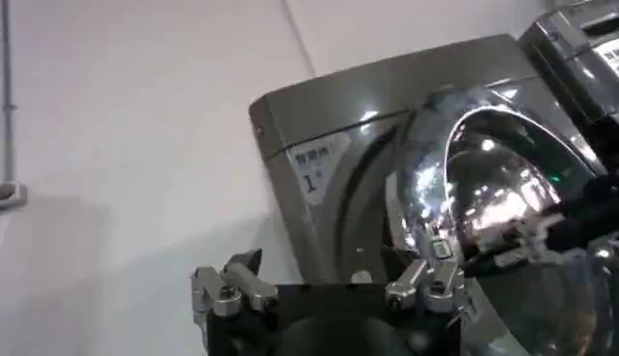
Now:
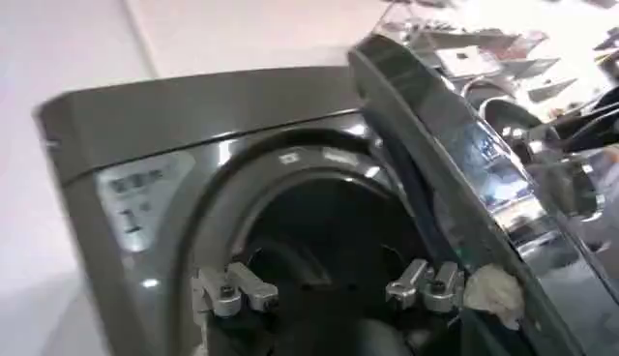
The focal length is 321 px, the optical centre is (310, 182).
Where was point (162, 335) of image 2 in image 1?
[332, 261]
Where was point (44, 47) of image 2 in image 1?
[228, 46]
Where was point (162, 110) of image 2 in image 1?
[326, 101]
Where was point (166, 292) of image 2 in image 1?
[334, 233]
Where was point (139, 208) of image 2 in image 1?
[315, 175]
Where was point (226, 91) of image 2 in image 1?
[373, 79]
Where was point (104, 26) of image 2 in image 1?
[266, 19]
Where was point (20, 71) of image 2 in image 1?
[216, 68]
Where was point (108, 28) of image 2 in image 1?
[269, 20]
